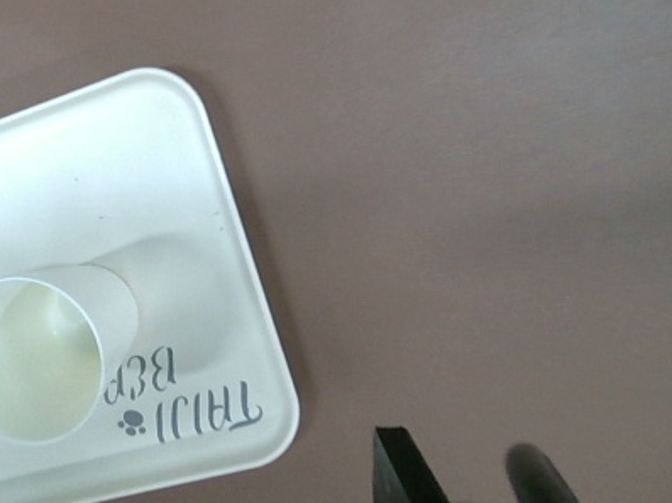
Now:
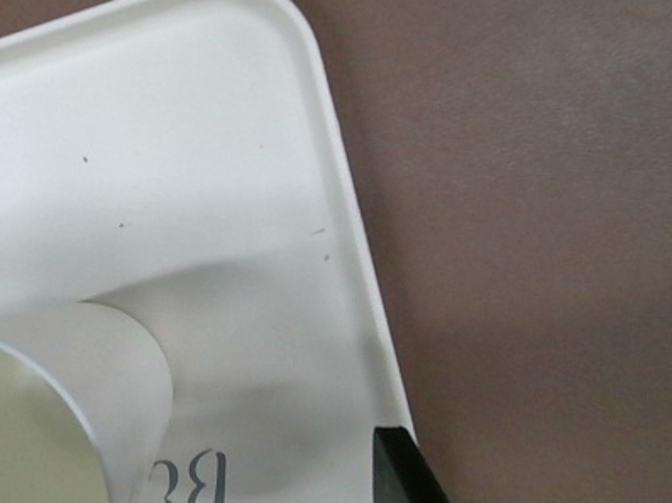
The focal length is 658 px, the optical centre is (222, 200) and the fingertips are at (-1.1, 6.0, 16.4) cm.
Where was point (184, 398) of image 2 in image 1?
[145, 316]
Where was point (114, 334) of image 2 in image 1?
[100, 283]
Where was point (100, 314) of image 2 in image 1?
[91, 271]
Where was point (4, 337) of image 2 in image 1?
[36, 291]
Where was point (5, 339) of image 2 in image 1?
[37, 291]
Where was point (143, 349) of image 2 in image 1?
[118, 290]
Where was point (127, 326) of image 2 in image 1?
[108, 276]
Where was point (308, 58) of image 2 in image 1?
[200, 115]
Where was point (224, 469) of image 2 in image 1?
[172, 357]
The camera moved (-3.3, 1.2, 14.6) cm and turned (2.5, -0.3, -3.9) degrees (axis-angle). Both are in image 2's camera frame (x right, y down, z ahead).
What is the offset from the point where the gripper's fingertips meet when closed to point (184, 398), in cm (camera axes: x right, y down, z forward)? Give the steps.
Same point in image 1: (145, 316)
Lens distortion: small
Without the rotation = (145, 316) rotated by (-2.5, 0.3, 3.9) degrees = (139, 340)
Disparity in y = 340 - 398 = -58 px
Pixels from centre = 340 - 200 = 140 px
Depth = (focal length × move down - pixels from centre × move ahead) / disparity = (658 × 1.2 - 140 × 14.6) / (-58) = (789.6 - 2044) / (-58) = -1254.4 / (-58) = 21.6 cm
Right of the camera = (x - centre x) × depth / focal length = (184 - 222) × 21.6 / 658 = -1.2 cm
Down from the camera = (y - centre y) × depth / focal length = (398 - 200) × 21.6 / 658 = 6.5 cm
Offset = (right, down, depth) - fingertips = (-1.2, 6.5, 21.6) - (-1.1, 6.0, 16.4) = (-0.1, 0.5, 5.2) cm
Between the fingers? no
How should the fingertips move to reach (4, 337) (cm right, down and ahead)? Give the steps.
Same point in image 1: (36, 291)
Lens distortion: small, but the point shifts too little to triangulate reliably
Depth by eye ≈ 15.5 cm
Right of the camera = (x - centre x) × depth / focal length = (4 - 222) × 15.5 / 658 = -5.1 cm
Down from the camera = (y - centre y) × depth / focal length = (337 - 200) × 15.5 / 658 = 3.2 cm
Offset = (right, down, depth) - fingertips = (-5.1, 3.2, 15.5) - (-1.1, 6.0, 16.4) = (-4.0, -2.8, -0.9) cm
Between the fingers? no
